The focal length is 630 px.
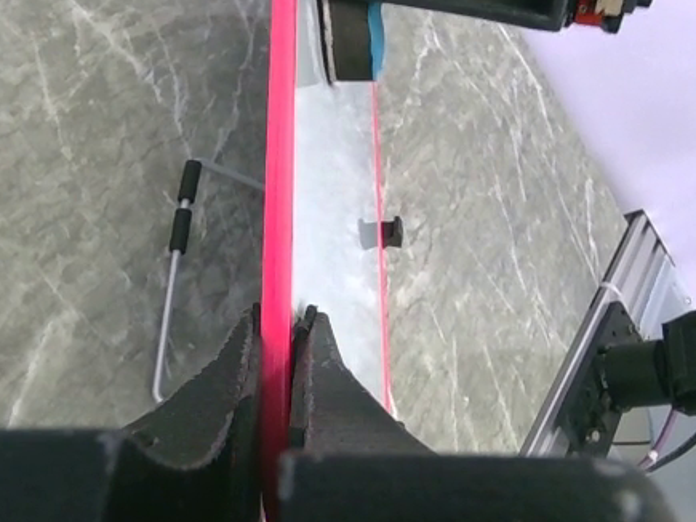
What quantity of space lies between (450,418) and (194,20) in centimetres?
34.8

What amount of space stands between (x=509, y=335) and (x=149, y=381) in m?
0.346

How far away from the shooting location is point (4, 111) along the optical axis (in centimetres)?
31.8

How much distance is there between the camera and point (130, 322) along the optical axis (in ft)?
1.103

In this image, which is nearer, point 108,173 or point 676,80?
point 108,173

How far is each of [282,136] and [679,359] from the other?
532mm

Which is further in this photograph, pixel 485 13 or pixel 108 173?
pixel 108 173

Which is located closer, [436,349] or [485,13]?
[485,13]

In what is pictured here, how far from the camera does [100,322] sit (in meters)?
0.325

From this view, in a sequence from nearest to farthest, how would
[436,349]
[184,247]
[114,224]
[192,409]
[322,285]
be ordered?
[192,409]
[322,285]
[114,224]
[184,247]
[436,349]

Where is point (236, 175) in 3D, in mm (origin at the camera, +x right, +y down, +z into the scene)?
(-74, -56, 408)

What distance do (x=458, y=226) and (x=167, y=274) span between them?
289mm

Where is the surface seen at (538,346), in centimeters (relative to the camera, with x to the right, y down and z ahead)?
(17.8, 8.0, 59.7)

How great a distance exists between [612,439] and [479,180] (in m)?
0.286

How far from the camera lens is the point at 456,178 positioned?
58.0 cm

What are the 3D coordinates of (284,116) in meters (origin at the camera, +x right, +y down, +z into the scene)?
(-0.015, -0.034, 0.145)

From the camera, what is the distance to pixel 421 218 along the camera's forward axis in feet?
1.739

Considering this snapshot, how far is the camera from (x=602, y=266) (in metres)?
0.731

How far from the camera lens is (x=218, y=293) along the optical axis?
37.9 centimetres

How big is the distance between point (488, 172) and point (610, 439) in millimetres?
286

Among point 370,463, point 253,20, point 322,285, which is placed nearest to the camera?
point 370,463

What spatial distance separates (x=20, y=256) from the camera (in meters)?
0.306

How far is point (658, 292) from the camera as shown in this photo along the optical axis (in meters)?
0.810
